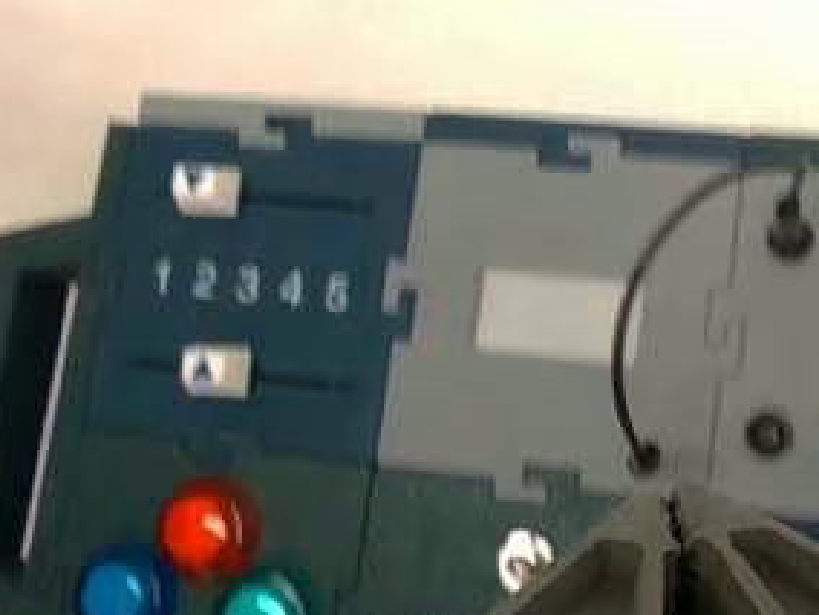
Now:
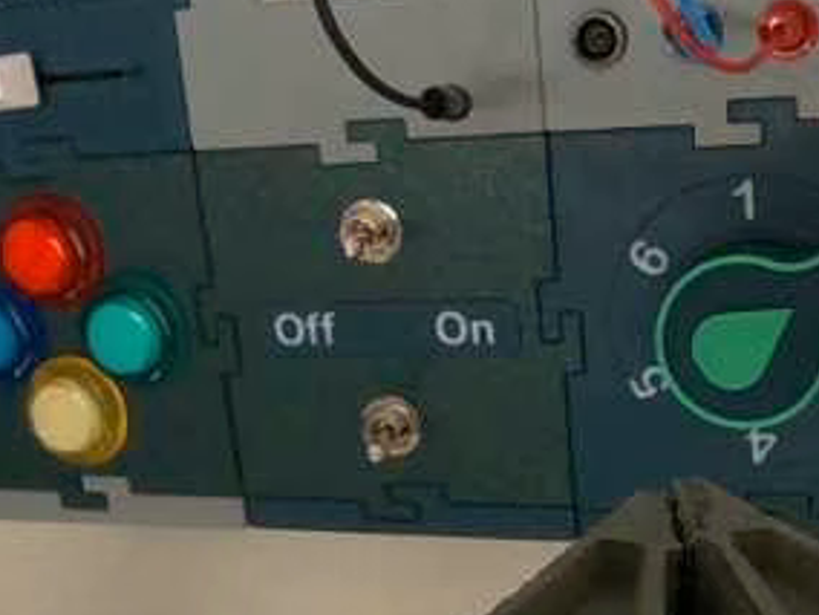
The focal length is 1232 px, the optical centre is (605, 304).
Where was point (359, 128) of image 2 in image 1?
[534, 472]
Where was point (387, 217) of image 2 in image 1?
[542, 556]
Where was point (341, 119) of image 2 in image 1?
[520, 462]
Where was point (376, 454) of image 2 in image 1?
out of view
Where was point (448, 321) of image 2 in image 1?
out of view
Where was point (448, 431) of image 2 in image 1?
out of view
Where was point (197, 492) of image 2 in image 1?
out of view
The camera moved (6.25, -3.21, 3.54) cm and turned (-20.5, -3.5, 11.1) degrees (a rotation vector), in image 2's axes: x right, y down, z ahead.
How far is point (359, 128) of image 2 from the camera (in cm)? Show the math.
Match in image 1: (534, 472)
Lens distortion: small
With the camera's turn undone = (534, 472) rotated by (20.5, 3.5, -11.1) degrees = (600, 32)
Disparity in x = 600 - 359 = 241 px
Pixels from centre = 600 - 605 = -5 px
Depth = (focal length * move right - pixels from centre * move ahead) / disparity = (1232 * 6.25 - (-5) * 3.54) / 241 = (7700 - (-17.7)) / 241 = 7717.7 / 241 = 32.0 cm
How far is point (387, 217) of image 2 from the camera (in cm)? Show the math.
Match in image 1: (542, 556)
Lens distortion: small
With the camera's turn undone = (542, 556) rotated by (20.5, 3.5, -11.1) degrees = (624, 113)
Disparity in x = 624 - 387 = 237 px
Pixels from centre = 624 - 605 = 19 px
Depth = (focal length * move right - pixels from centre * move ahead) / disparity = (1232 * 6.25 - 19 * 3.54) / 237 = (7700 - 67.26) / 237 = 7632.74 / 237 = 32.2 cm
